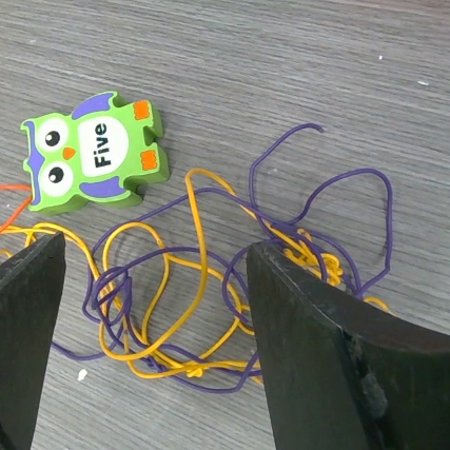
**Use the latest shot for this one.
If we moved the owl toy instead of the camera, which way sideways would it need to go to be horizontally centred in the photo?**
right

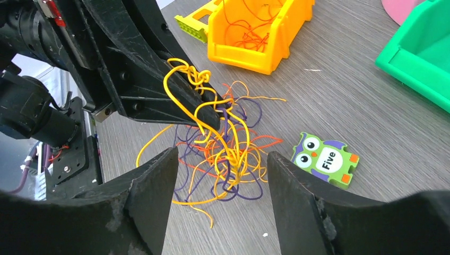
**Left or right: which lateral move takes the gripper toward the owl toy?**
right

